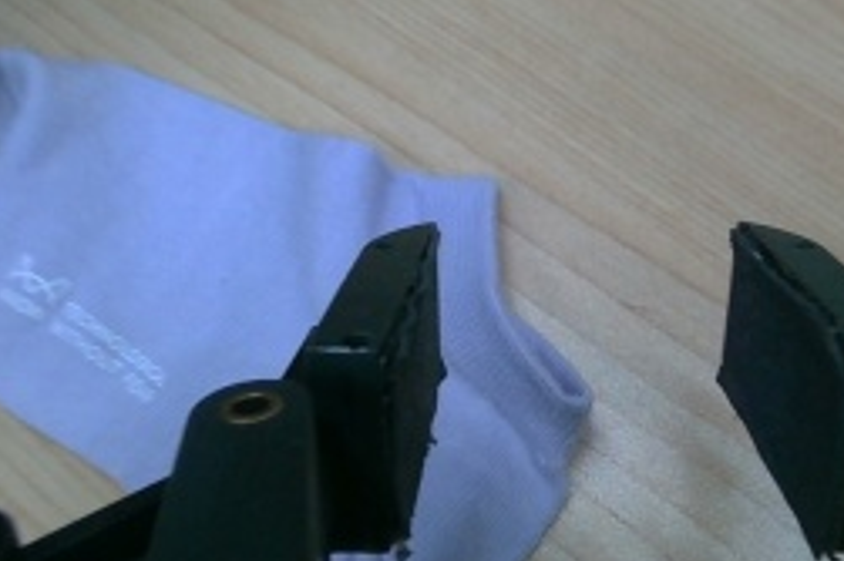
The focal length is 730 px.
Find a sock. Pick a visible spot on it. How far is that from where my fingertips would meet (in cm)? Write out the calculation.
Where the fingertips would meet: pixel (581, 277), depth ≈ 11.2 cm
Sock: pixel (149, 287), depth ≈ 15.7 cm
Ahead = object depth - fingertip depth = 15.7 - 11.2 = 4.5 cm
Right of the fingertips ≈ -8.9 cm
Down from the fingertips ≈ 0.5 cm
Straight-line distance = sqrt(ahead^2 + right^2 + down^2) = sqrt(4.5^2 + (-8.9)^2 + 0.5^2) = 10.0 cm
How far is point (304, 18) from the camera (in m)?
0.194
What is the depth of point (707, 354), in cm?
14.3
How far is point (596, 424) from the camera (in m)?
0.139
